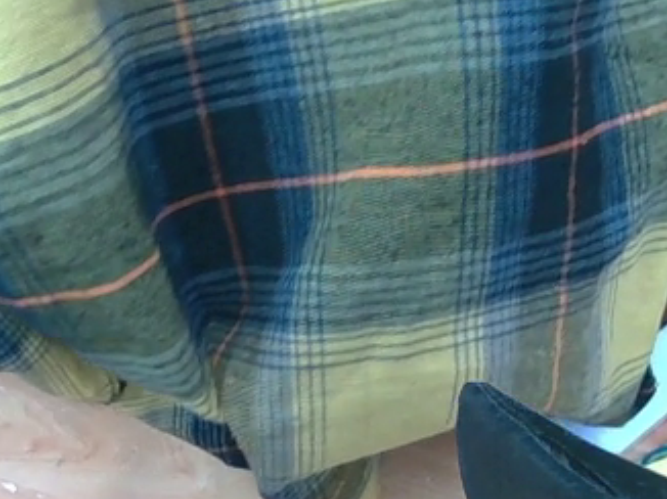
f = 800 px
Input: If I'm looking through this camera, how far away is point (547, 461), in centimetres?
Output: Depth: 10.8 cm.
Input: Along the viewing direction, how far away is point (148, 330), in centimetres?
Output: Estimated at 18.3 cm.
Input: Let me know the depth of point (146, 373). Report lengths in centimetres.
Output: Around 19.0 cm.
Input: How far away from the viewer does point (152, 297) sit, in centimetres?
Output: The depth is 18.2 cm.
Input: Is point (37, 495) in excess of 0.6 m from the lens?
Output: no
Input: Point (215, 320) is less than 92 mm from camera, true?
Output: no
